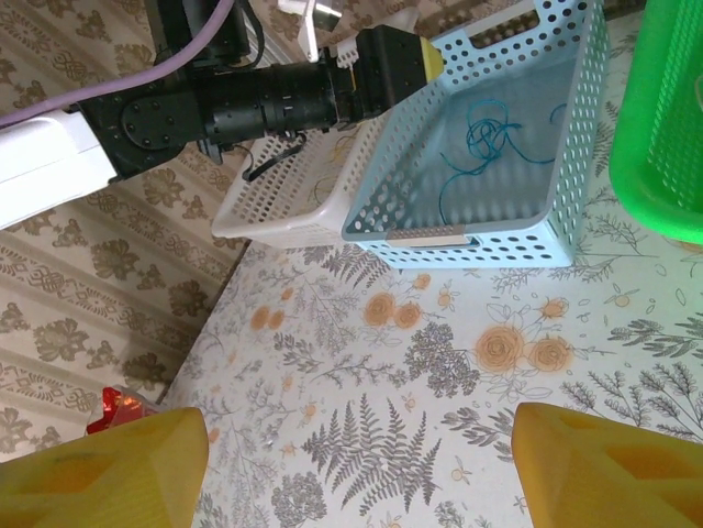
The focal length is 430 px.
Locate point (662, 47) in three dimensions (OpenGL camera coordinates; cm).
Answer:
(20.9, 14.6, -28.8)

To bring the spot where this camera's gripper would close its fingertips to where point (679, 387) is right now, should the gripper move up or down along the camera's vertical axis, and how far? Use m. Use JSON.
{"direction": "down", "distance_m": 0.042}

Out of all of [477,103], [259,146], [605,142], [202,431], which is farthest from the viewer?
[259,146]

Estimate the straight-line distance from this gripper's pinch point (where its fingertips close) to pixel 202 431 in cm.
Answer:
3.5

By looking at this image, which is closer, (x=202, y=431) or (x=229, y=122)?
(x=202, y=431)

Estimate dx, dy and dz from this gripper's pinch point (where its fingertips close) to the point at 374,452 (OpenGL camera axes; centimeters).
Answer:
(1.6, -13.2, -28.7)

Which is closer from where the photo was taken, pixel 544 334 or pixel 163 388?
pixel 544 334

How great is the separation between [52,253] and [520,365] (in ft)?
2.126

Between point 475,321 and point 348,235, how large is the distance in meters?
0.144

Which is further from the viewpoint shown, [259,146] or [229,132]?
[259,146]

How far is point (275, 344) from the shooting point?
554 mm

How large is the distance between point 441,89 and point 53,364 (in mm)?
680

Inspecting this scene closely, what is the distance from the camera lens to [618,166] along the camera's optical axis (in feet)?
0.850

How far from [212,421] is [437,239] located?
397 millimetres

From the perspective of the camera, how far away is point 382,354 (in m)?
0.432

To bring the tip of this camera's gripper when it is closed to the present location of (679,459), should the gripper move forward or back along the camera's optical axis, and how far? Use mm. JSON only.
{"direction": "back", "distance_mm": 26}

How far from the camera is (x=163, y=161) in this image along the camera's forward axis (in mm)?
314

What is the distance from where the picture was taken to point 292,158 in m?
0.681

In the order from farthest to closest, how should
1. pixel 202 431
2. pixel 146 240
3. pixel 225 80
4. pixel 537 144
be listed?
pixel 146 240 → pixel 537 144 → pixel 225 80 → pixel 202 431

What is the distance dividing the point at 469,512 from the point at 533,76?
456mm

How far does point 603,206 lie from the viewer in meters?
0.360

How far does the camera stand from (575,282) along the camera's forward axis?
0.342m

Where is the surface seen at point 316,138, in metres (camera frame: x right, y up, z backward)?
(-0.063, 0.210, -0.719)

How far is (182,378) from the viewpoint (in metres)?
0.660

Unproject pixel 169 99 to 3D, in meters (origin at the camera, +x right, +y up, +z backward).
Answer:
(-0.128, 0.113, -0.295)

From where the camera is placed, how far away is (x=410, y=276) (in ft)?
1.514

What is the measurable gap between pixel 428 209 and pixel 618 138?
0.240 m
